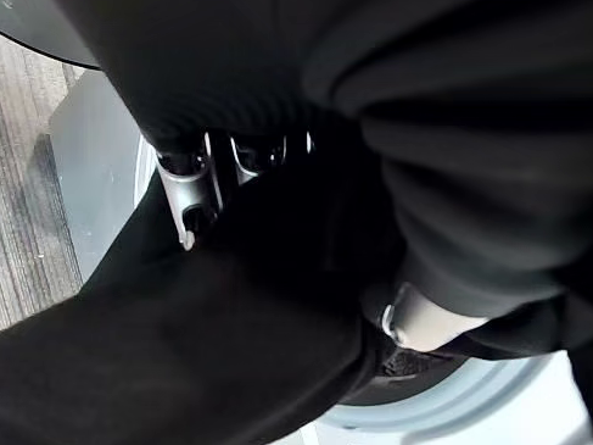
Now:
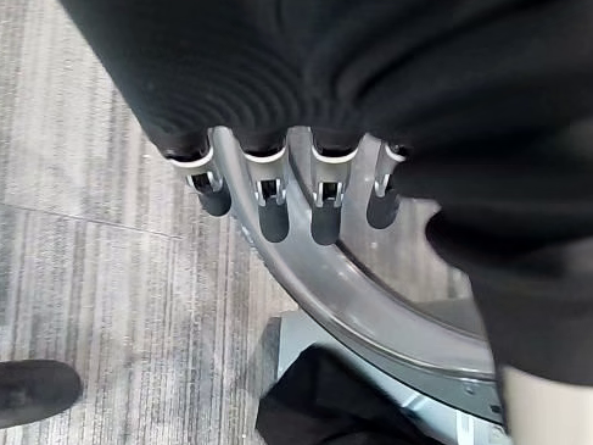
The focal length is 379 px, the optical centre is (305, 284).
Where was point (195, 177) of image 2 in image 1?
on the gripper
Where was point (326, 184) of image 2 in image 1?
moved
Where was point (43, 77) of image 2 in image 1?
out of view
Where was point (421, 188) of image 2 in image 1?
on the gripper
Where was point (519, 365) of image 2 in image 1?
on the gripper
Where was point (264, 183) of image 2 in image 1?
moved
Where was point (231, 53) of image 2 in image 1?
on the gripper
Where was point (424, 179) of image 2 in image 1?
on the gripper
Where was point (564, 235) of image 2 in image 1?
on the gripper
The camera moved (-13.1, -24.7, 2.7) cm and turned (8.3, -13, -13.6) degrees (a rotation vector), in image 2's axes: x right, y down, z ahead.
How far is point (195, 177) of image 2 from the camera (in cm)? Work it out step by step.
Same point in image 1: it moves with the camera, so can't triangulate
Depth ≈ 13.9 cm
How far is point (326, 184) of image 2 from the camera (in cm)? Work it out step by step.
Same point in image 1: it moved, so can't triangulate
Depth ≈ 14.8 cm
